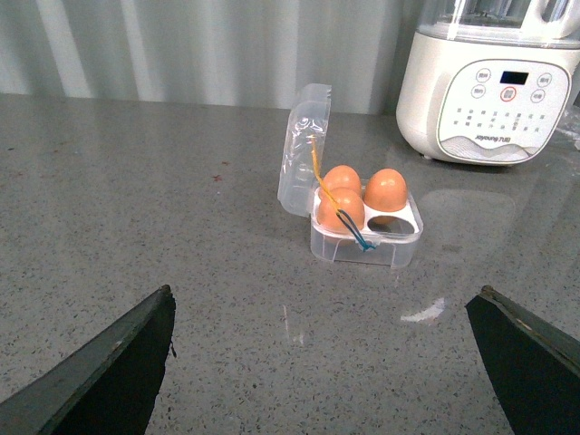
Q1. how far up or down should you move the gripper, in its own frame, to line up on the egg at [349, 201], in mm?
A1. Move 72 millimeters down.

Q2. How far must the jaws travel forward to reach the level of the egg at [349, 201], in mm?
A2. 204 millimeters in the pointing direction.

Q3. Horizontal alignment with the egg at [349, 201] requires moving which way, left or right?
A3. Hmm, right.

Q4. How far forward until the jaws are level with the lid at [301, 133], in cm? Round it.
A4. Around 24 centimeters forward.

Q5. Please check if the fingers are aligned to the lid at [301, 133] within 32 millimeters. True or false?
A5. True

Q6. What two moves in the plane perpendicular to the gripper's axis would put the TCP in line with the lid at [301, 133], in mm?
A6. Shift 2 millimeters right and 21 millimeters down.

